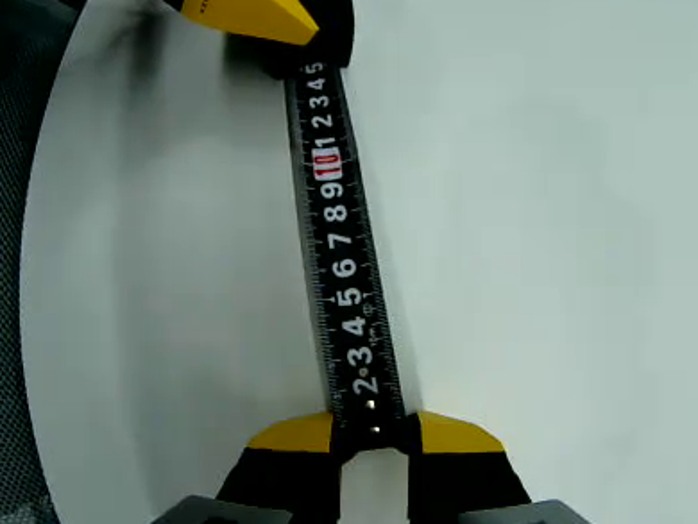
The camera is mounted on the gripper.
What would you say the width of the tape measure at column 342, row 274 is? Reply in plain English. The tape measure at column 342, row 274: about 0.9 inches.
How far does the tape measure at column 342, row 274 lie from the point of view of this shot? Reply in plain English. Around 4.7 inches.
